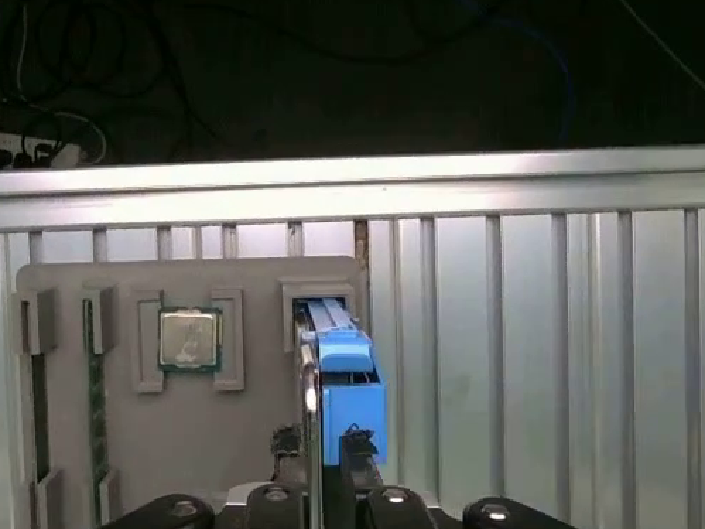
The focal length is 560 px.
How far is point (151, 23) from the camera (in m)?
1.139
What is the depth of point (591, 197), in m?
0.331
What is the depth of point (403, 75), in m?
1.135
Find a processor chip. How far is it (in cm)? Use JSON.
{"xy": [191, 330], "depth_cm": 31.8}
